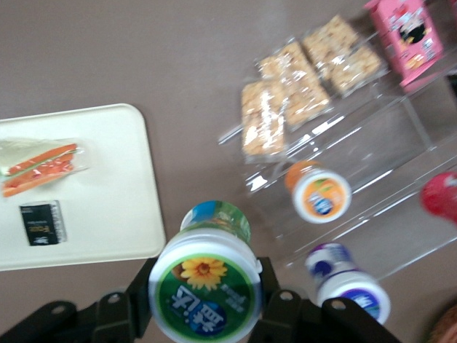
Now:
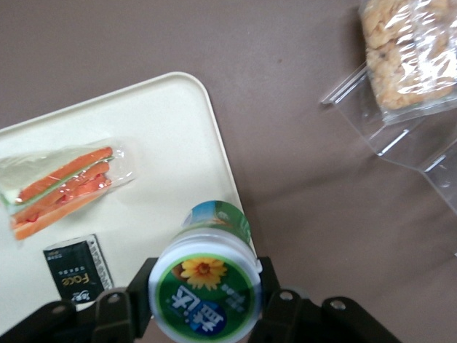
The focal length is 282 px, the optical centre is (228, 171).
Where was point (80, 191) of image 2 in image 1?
[50, 171]
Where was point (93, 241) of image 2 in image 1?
[55, 205]
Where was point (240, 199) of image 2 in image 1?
[158, 192]
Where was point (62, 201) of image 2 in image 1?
[36, 176]
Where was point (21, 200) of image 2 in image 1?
[9, 173]
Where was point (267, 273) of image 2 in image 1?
on the gripper
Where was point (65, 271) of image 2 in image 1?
[33, 222]
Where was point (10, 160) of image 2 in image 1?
[5, 143]
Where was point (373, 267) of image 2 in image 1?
hidden
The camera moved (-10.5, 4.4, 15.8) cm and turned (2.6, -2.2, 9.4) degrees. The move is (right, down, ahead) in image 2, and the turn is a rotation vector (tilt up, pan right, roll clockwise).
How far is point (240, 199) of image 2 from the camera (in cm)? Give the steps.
Match in image 1: (158, 192)
Lens distortion: small
Corrected for the turn = (158, 192) rotated by (-2.6, 2.2, -9.4) degrees = (174, 215)
Parallax in x = 174 - 240 = -66 px
Pixels from centre = 174 - 228 = -54 px
Depth = (focal length · move right - pixels from centre · move ahead) / parallax = (282 · (-10.5) - (-54) · 15.8) / (-66) = (-2961 - (-853.2)) / (-66) = -2107.8 / (-66) = 31.9 cm
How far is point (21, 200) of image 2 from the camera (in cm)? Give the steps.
Match in image 1: (9, 173)
Lens distortion: small
Corrected for the turn = (9, 173) rotated by (-2.6, 2.2, -9.4) degrees = (29, 220)
Parallax in y = 220 - 200 = 20 px
Pixels from centre = 220 - 171 = 49 px
Depth = (focal length · move down - pixels from centre · move ahead) / parallax = (282 · 4.4 - 49 · 15.8) / 20 = (1240.8 - 774.2) / 20 = 466.6 / 20 = 23.3 cm
